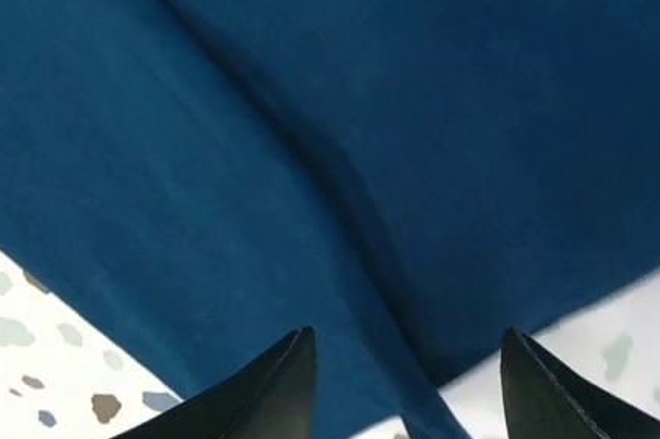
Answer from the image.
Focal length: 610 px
### What distance is the navy cloth @ (418, 122) from the robot's fingertips?
1. 13.6 centimetres
2. 8.5 centimetres
3. 5.3 centimetres
4. 3.3 centimetres
3.

